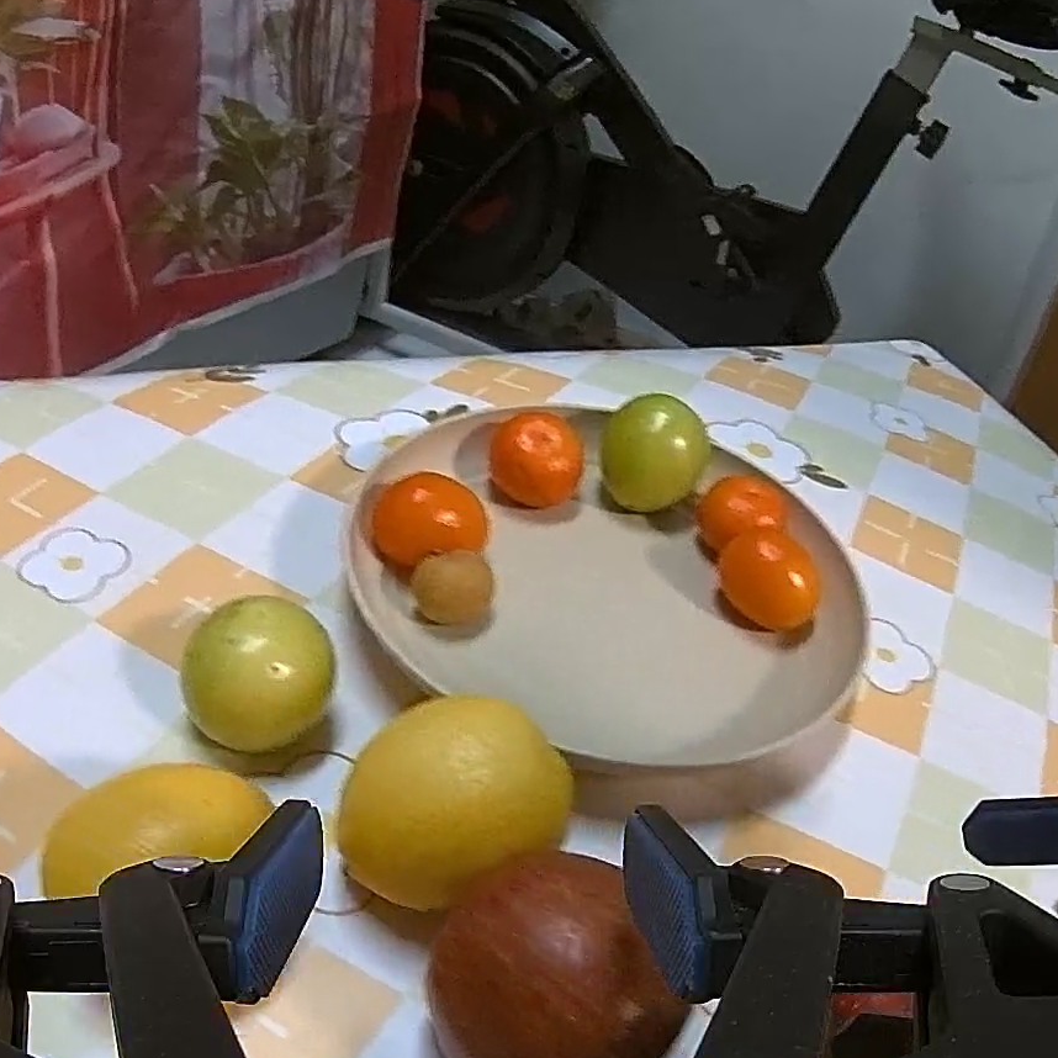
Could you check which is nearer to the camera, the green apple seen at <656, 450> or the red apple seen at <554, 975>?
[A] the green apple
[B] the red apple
[B] the red apple
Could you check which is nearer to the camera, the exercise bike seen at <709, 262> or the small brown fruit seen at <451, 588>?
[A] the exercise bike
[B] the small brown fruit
[B] the small brown fruit
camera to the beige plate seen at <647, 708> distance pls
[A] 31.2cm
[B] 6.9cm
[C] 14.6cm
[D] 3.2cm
[A] 31.2cm
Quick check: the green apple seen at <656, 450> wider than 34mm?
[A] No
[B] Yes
[B] Yes
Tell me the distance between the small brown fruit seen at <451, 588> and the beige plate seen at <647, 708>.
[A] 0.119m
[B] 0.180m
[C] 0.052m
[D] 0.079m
[D] 0.079m
